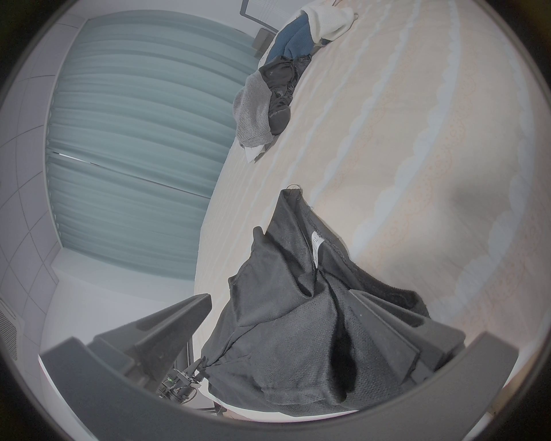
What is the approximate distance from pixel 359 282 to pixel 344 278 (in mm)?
13

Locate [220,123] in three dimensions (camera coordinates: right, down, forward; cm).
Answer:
(-51.7, -90.9, 120.2)

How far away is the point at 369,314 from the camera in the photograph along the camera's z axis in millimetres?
63

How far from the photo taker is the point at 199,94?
0.984 meters

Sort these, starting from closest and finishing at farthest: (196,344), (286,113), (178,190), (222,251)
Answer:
1. (286,113)
2. (222,251)
3. (196,344)
4. (178,190)

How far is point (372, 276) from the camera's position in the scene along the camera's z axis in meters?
0.091

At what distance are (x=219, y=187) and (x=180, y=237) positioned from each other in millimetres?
1235

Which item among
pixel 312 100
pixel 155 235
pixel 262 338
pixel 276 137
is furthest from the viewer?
pixel 155 235

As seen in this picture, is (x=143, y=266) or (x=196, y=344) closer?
(x=196, y=344)

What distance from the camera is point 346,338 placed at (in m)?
0.082

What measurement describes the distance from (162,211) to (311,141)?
1.862 meters

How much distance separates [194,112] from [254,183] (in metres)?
1.334

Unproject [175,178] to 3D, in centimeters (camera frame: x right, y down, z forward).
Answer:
(-103.5, -43.8, 133.9)

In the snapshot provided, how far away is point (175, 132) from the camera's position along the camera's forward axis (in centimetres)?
110.0

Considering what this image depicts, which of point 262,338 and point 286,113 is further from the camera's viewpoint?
point 286,113

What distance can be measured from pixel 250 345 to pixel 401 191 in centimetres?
25.7

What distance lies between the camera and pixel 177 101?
94.8 cm

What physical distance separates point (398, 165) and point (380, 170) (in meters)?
0.015

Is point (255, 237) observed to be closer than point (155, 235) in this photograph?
Yes

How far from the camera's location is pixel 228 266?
376mm

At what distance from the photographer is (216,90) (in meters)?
1.014

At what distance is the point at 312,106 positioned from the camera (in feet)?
0.694

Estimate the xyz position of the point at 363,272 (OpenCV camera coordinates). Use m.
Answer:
(0.065, 0.038, 0.097)
